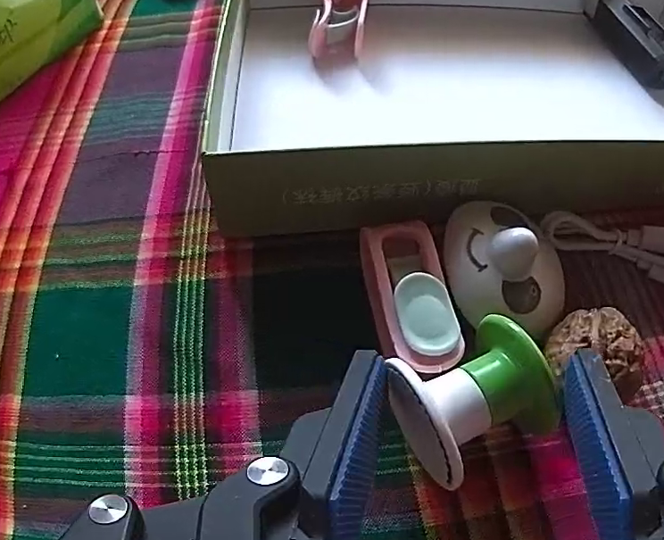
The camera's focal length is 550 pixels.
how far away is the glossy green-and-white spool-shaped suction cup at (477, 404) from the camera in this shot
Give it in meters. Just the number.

0.117

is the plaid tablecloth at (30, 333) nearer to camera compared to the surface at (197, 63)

yep

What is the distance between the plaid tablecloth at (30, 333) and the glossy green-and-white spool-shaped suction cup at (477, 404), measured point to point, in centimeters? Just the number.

13.6

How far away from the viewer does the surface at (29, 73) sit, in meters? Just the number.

0.224

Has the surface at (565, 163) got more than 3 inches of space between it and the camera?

yep

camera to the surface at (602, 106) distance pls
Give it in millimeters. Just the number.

212

